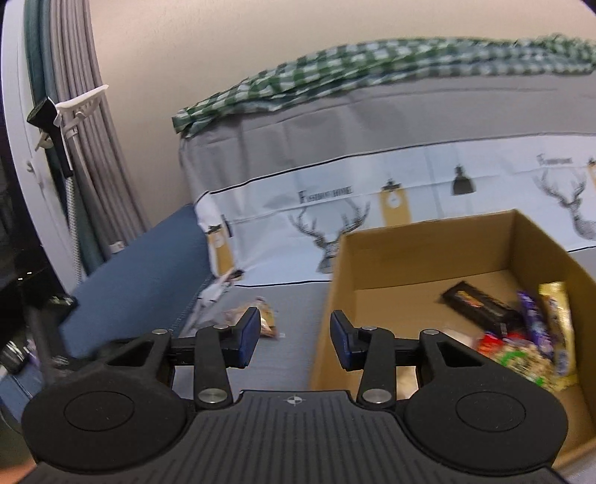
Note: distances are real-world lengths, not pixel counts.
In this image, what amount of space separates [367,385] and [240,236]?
0.65m

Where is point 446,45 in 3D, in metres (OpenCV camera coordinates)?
(0.372, -0.500, 0.470)

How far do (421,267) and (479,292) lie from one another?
0.328 feet

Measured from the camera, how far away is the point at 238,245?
27.13 inches

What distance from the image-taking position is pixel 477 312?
288mm

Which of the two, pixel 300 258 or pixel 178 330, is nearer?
pixel 178 330

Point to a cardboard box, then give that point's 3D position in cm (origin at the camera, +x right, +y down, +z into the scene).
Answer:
[428, 257], at (19.6, 1.2, 37.6)

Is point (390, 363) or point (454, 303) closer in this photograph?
point (390, 363)

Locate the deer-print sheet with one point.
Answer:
[409, 194]

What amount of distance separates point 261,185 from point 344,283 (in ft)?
1.31

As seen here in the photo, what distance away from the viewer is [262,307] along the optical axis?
0.43 meters

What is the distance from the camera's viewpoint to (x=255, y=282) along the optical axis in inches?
23.23

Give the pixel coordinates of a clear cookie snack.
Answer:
[266,320]

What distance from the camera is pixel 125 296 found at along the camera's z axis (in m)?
0.38

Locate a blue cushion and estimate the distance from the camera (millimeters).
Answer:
[148, 268], 449 millimeters

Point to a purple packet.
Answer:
[536, 324]

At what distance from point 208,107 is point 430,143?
0.54 m

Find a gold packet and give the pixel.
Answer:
(558, 317)

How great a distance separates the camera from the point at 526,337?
0.23m

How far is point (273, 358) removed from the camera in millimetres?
384

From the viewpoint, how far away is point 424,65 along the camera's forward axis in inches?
19.49

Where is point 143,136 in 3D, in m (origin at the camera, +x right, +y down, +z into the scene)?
(-0.567, -0.421, 0.869)
